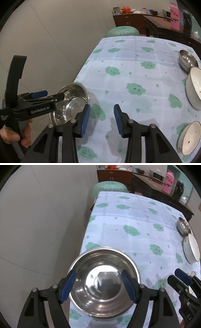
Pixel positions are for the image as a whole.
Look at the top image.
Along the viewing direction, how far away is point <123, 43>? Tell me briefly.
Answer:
40.2 centimetres from the camera.
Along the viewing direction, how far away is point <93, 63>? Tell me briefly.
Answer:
37.8 centimetres from the camera.
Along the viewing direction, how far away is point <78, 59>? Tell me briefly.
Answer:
71.4 centimetres from the camera.
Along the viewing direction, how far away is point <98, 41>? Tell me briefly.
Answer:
101.0 centimetres from the camera.
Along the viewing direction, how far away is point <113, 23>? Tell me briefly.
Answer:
159.1 centimetres from the camera.
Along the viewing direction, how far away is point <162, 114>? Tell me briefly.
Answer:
16.2 centimetres from the camera.
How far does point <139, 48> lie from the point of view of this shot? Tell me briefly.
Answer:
Around 33.4 centimetres.
